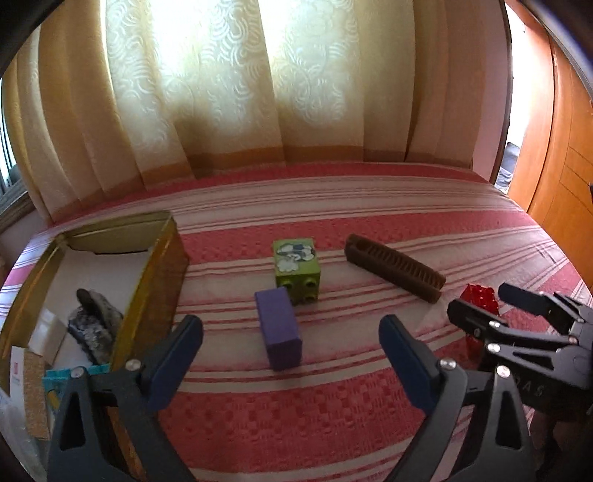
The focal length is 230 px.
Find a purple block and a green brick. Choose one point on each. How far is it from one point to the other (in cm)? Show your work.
Purple block: pixel (278, 325), depth ≈ 11.4 cm
Green brick: pixel (295, 256), depth ≈ 16.3 cm
Difference across the image ≈ 3.6 cm
Depth difference = 16.3 − 11.4 = 4.9 cm
Distance = √(difference across the image² + depth difference²) = √(3.6² + 4.9²) = 6.1 cm
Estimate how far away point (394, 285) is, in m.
0.18
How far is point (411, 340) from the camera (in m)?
0.08
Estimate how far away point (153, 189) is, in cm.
33.8
